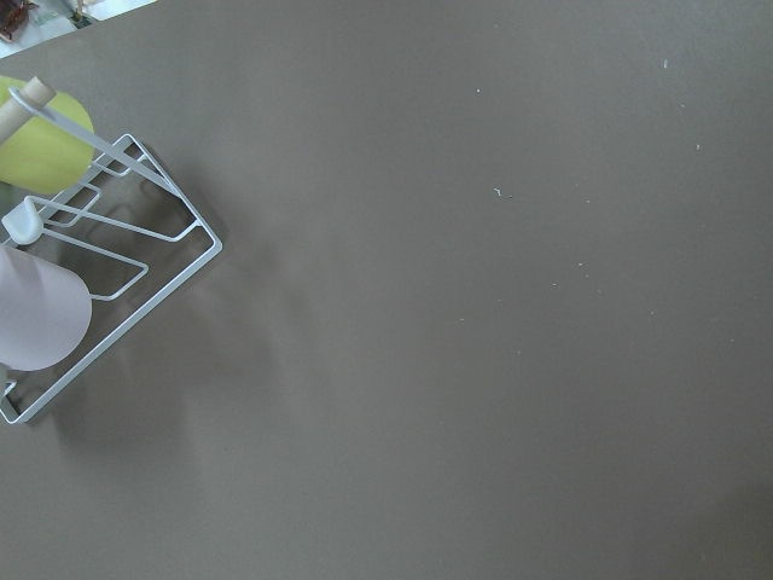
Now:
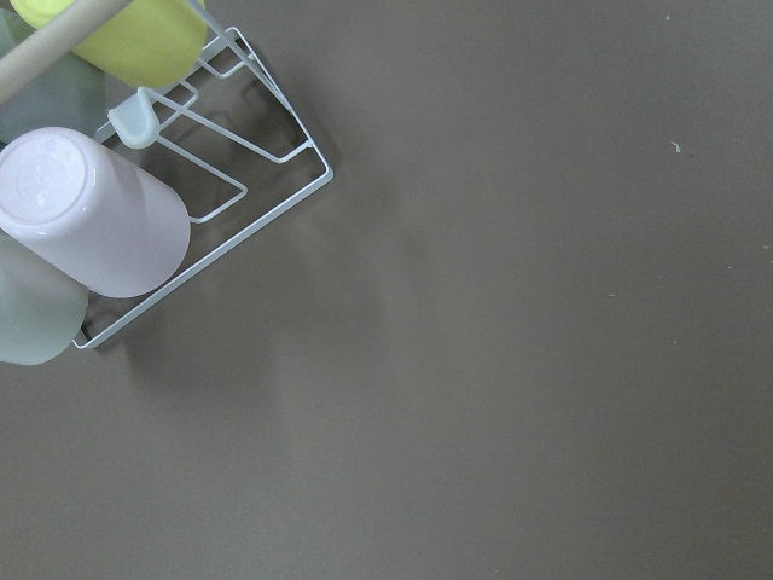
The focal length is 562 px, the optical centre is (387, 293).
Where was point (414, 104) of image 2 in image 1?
[285, 181]
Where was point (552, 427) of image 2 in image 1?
[427, 439]
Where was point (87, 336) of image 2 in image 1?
[18, 412]
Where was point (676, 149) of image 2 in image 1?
[497, 193]
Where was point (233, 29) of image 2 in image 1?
[127, 136]
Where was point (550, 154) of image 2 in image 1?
[398, 209]
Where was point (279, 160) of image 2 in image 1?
[173, 239]
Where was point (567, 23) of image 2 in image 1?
[400, 103]
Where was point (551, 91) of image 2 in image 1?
[394, 158]
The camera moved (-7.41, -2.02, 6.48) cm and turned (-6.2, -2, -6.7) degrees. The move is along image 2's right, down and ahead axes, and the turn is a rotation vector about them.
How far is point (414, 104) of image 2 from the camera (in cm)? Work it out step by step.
In image 1: (285, 181)
Lens distortion: small
Without the rotation = (285, 181) rotated by (6.2, 2, 6.7) degrees = (320, 107)
Shift in x = 320 - 414 = -94 px
Pixels from centre = 320 - 387 = -67 px
Depth = (focal length × move right - pixels from centre × move ahead) / shift = (562 × (-7.41) - (-67) × 6.48) / (-94) = (-4164.42 - (-434.16)) / (-94) = -3730.26 / (-94) = 39.7 cm
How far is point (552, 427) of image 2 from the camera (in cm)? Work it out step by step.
In image 1: (427, 439)
Lens distortion: small
Without the rotation = (427, 439) rotated by (6.2, 2, 6.7) degrees = (432, 381)
Shift in x = 432 - 552 = -120 px
Pixels from centre = 432 - 387 = 45 px
Depth = (focal length × move right - pixels from centre × move ahead) / shift = (562 × (-7.41) - 45 × 6.48) / (-120) = (-4164.42 - 291.6) / (-120) = -4456.02 / (-120) = 37.1 cm
